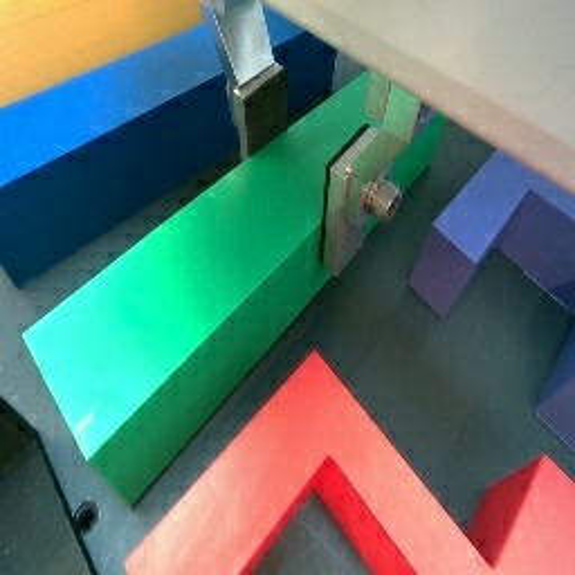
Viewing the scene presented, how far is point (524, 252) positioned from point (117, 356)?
182mm

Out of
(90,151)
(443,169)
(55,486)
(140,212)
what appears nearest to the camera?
(55,486)

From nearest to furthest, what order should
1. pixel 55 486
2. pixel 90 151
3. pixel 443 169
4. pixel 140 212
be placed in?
pixel 55 486 < pixel 90 151 < pixel 140 212 < pixel 443 169

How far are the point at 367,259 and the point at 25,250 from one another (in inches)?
5.86

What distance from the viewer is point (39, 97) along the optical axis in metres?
0.15

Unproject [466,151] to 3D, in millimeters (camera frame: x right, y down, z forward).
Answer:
(114, -63, 214)

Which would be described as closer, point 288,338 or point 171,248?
point 171,248

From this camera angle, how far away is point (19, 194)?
0.13m

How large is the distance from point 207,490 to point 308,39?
0.598 ft

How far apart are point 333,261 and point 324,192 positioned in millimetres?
23

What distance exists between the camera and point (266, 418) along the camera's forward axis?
0.10 m

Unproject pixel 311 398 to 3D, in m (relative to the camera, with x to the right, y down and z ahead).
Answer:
(0.009, 0.025, 0.104)

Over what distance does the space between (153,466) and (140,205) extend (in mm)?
97

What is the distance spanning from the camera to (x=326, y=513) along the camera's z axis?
0.12 meters

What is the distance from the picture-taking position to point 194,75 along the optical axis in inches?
6.46

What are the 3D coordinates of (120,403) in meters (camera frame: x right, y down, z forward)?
(-0.046, 0.025, 0.099)

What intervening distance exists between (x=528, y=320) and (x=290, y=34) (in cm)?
16.0

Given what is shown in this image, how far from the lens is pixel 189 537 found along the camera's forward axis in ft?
0.28

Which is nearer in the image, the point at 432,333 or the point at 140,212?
the point at 432,333

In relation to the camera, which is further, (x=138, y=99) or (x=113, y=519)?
(x=138, y=99)

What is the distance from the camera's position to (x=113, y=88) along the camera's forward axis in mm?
155

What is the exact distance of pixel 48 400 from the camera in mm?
128

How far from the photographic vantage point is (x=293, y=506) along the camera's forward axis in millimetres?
98
